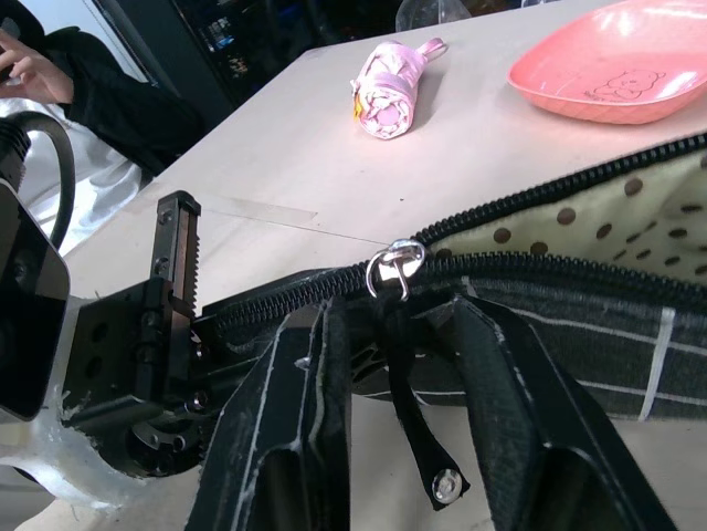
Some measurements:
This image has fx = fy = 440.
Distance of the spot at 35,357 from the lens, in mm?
Somewhere near 109mm.
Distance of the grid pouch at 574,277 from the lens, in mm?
Somewhere near 92mm.
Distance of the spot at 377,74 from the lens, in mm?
Somewhere near 401mm.
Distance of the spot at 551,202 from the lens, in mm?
Somewhere near 102mm.
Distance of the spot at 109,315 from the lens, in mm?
Somewhere near 123mm.
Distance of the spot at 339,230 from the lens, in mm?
Somewhere near 338mm.
